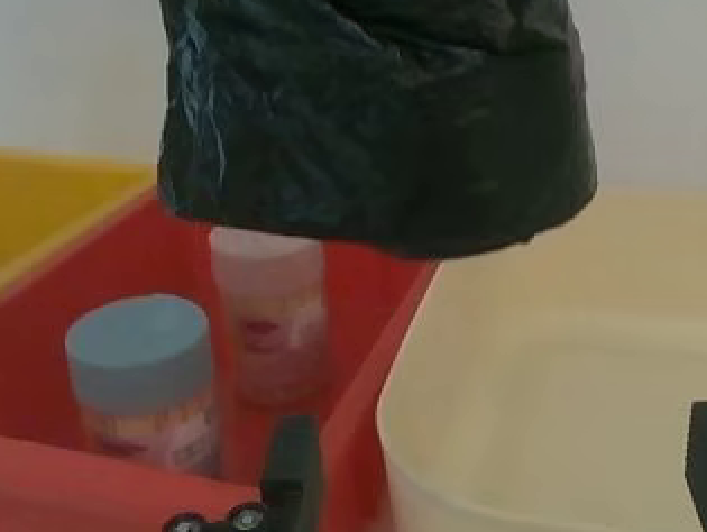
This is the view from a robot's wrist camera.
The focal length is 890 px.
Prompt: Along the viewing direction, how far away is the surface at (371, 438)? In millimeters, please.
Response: Close to 318 mm.

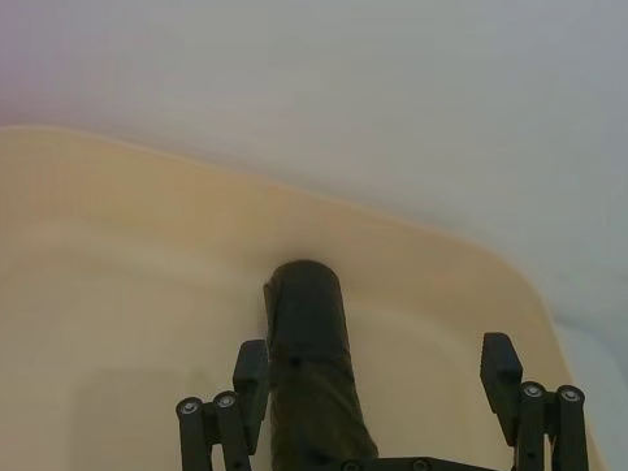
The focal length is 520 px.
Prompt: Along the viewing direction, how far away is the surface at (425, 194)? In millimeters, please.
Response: Close to 399 mm.

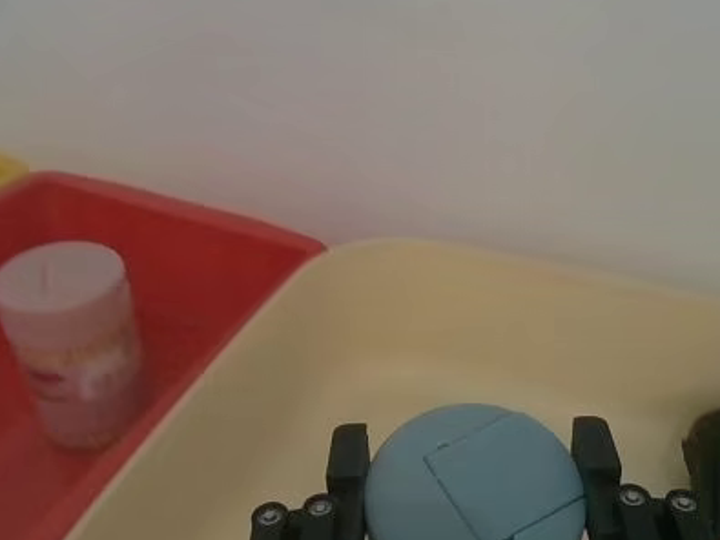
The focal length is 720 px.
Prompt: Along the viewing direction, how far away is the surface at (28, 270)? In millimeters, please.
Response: Close to 307 mm.

